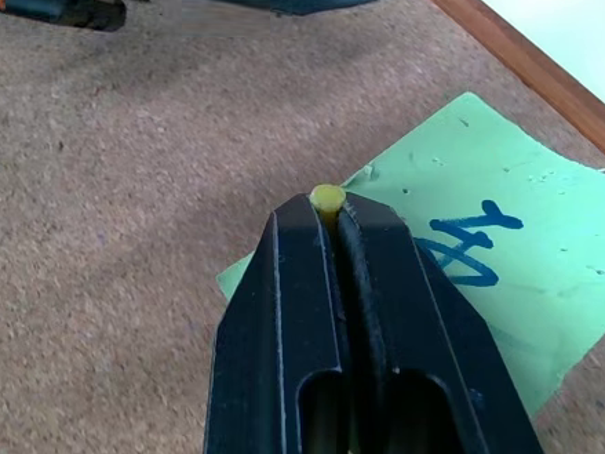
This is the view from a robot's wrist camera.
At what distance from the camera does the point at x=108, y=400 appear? 147 millimetres
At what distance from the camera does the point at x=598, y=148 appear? 207 millimetres
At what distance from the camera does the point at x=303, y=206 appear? 103 millimetres
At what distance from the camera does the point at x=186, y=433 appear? 145 millimetres
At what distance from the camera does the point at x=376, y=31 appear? 231 millimetres
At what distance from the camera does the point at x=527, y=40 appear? 229 millimetres
